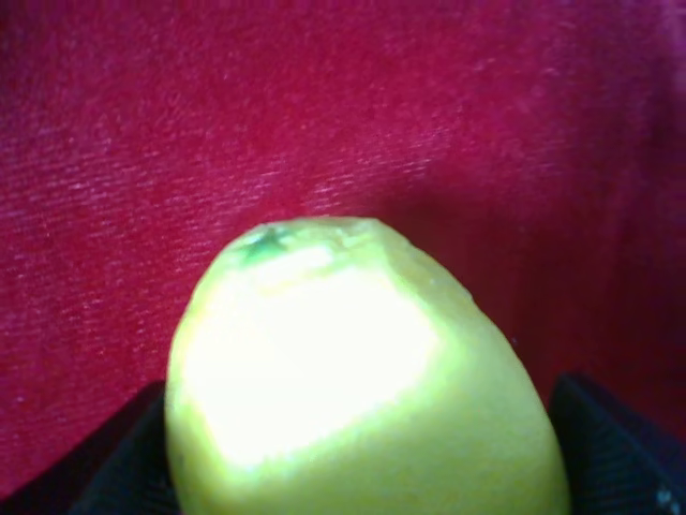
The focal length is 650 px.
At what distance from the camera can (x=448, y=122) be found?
7.49 inches

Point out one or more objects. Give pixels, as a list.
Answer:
- lemon (355, 386)

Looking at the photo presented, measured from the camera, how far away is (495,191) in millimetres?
199

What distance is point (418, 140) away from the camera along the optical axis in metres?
0.19

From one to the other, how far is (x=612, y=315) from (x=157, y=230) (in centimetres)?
14.8

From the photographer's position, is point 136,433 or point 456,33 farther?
point 456,33

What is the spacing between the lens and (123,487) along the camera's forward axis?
0.287ft

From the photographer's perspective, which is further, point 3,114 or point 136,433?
point 3,114

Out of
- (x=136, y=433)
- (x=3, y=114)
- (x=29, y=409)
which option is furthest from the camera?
(x=29, y=409)

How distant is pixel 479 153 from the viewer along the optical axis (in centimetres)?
19.4

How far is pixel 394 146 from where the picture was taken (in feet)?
0.63

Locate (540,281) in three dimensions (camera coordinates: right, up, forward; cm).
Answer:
(6.3, -0.9, 20.8)

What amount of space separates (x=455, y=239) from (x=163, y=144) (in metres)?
0.09

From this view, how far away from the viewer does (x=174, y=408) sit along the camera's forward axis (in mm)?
97

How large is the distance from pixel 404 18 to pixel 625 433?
0.13 metres

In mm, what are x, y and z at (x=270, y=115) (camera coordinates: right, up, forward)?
(-21, 40, 186)

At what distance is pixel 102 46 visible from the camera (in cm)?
17.5

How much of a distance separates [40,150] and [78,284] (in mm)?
40
